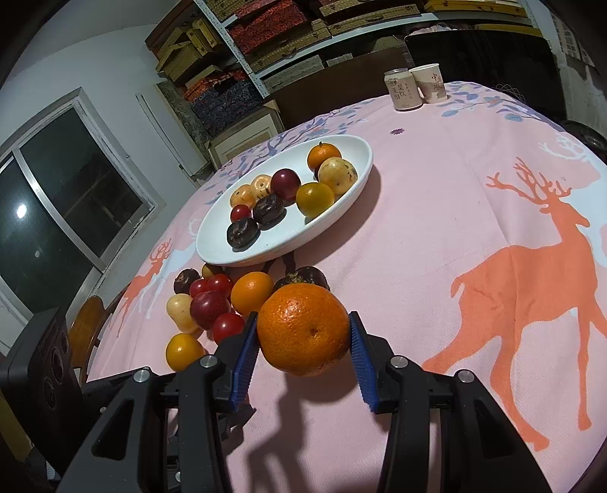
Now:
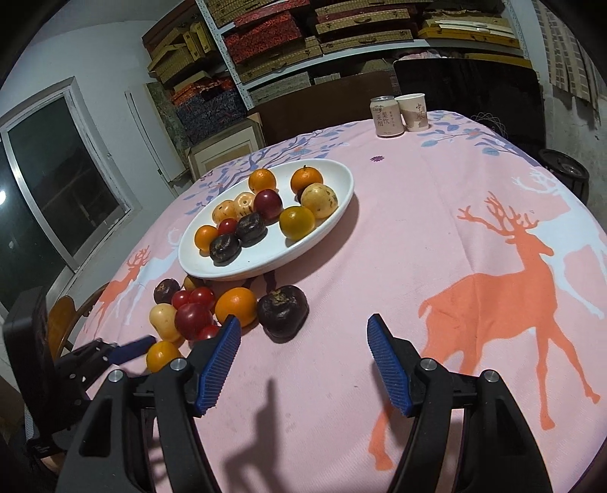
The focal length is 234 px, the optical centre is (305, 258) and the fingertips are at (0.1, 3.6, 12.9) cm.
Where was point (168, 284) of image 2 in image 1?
[187, 274]
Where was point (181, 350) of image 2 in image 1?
[201, 341]
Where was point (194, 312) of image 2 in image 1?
[209, 300]
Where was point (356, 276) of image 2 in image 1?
[381, 252]
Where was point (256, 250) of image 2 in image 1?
[275, 231]
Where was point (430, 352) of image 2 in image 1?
[462, 338]
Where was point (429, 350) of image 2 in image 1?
[463, 335]
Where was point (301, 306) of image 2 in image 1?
[319, 288]
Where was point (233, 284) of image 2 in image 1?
[251, 268]
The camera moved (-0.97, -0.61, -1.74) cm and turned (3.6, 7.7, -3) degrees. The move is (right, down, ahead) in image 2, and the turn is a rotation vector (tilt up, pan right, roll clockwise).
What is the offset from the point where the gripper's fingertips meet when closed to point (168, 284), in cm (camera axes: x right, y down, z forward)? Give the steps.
Match in image 1: (187, 274)
Lens distortion: too large to triangulate
Estimated depth ≈ 27.2 cm
Right of the camera ≈ -18.2 cm
Down from the camera ≈ 3.4 cm
Offset = (right, down, depth) − fingertips = (-18.2, 3.4, 27.2) − (0.1, 3.6, 12.9) = (-18.3, -0.2, 14.3) cm
Between the fingers? no
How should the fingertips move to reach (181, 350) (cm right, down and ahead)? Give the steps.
Match in image 1: (201, 341)
Lens distortion: too large to triangulate
Estimated depth ≈ 20.6 cm
Right of the camera ≈ -12.9 cm
Down from the camera ≈ 9.5 cm
Offset = (right, down, depth) − fingertips = (-12.9, 9.5, 20.6) − (0.1, 3.6, 12.9) = (-13.0, 5.9, 7.7) cm
Between the fingers? no
